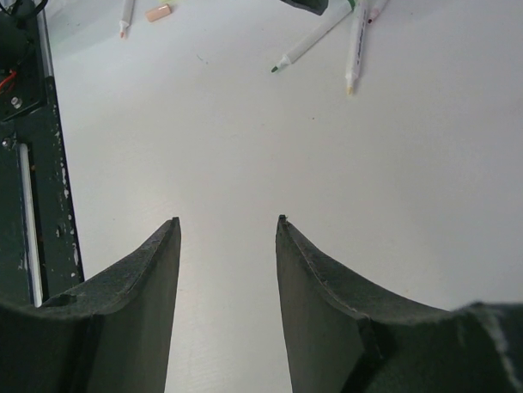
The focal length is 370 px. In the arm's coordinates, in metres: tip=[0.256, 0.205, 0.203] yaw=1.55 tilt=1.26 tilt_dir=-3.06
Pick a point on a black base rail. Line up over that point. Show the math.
Black base rail: pixel (50, 178)
Where the gripper would land: (291, 278)
Gap right in the image ≈ -0.277 m
Gap up in the image ≈ 0.122 m
Image right, in the arm's axes = (cos(yaw), sin(yaw)) = (cos(1.55), sin(1.55)) = (0.021, 1.000)
Image up, in the arm's axes = (-sin(yaw), cos(yaw)) = (-1.000, 0.021)
Move = gap right × image right + gap up × image up = -0.277 × (0.021, 1.000) + 0.122 × (-1.000, 0.021) = (-0.128, -0.274) m
Target = tip + move = (0.256, 0.205) + (-0.128, -0.274) = (0.128, -0.069) m
Length of the move = √((-0.128)² + (-0.274)²) = 0.302 m
Lined up already (within 0.02 m)? 0.302 ≥ 0.02, so no
